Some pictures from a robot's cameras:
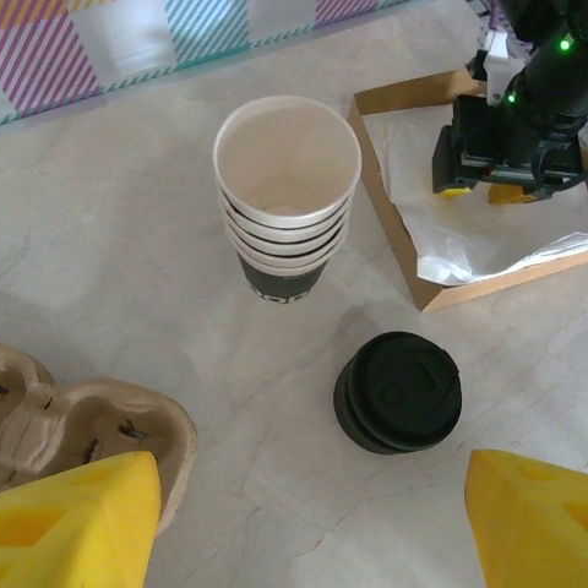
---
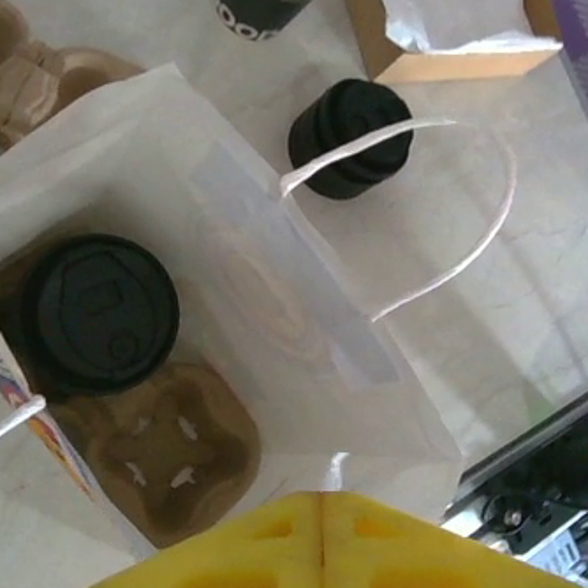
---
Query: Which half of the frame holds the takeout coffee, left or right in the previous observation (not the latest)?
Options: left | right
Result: right
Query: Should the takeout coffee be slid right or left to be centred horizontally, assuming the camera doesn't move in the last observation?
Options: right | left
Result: right
